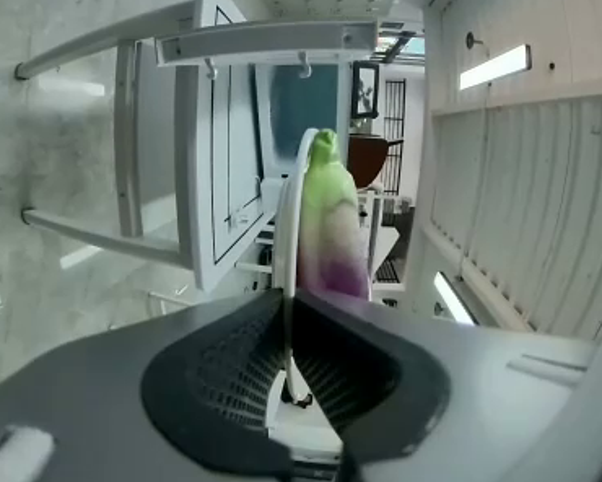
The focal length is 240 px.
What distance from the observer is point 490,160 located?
2.27 metres

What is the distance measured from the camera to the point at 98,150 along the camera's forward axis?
81.2cm

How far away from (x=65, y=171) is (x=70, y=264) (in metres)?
0.37

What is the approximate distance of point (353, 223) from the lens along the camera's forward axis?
12.2 centimetres

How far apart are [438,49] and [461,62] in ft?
2.19

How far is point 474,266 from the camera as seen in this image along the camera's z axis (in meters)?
2.66

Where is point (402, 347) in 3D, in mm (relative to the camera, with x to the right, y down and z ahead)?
(31, 34, 74)

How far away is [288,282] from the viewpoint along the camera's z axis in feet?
0.37

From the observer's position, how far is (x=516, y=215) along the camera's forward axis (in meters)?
1.96

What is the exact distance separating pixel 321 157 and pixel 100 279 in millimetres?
1264

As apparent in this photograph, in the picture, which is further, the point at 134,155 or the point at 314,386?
the point at 134,155

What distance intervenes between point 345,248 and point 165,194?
22.14 inches

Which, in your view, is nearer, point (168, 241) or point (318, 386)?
point (318, 386)

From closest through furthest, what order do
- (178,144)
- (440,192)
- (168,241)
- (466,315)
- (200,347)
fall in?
(200,347) → (178,144) → (168,241) → (466,315) → (440,192)

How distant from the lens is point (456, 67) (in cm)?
261.0

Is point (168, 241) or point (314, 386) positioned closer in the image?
point (314, 386)

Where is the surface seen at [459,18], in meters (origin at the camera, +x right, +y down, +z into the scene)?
(2.316, -2.905, 2.170)

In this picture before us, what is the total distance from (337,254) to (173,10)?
19.21 inches

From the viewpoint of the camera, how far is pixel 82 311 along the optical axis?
867 millimetres

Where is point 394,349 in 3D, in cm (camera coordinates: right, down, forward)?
(2.8, 3.4, 7.4)

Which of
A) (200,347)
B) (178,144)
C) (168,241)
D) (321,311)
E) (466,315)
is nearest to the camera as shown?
(200,347)

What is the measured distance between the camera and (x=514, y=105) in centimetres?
160.4

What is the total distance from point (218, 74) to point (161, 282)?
141.3cm
